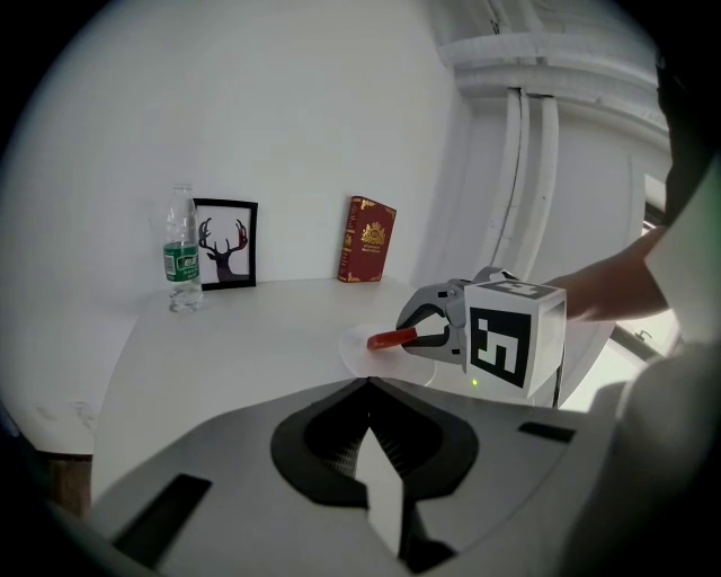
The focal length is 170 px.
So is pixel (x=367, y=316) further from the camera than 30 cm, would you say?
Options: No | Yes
Yes

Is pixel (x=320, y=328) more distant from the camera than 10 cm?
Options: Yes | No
Yes

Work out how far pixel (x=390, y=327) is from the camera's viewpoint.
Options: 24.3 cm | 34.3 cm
34.3 cm

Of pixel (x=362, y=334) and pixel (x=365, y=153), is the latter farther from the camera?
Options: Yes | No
Yes

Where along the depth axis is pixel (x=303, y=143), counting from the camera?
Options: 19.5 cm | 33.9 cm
33.9 cm

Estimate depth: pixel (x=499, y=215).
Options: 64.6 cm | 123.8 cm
64.6 cm

